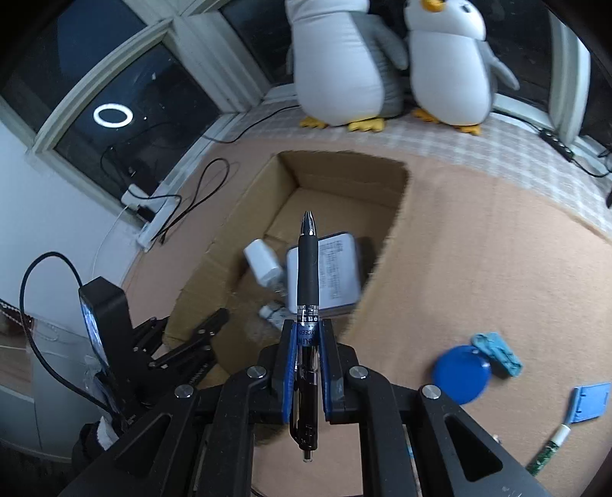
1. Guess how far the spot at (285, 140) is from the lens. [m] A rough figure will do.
about 0.38 m
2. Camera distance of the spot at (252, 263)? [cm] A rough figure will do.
about 24 cm
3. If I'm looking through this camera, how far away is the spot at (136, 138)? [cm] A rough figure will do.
about 39 cm
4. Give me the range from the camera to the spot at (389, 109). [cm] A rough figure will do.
about 28 cm
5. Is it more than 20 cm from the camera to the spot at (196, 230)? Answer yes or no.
yes
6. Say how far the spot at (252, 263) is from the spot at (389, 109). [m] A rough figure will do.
about 0.30 m
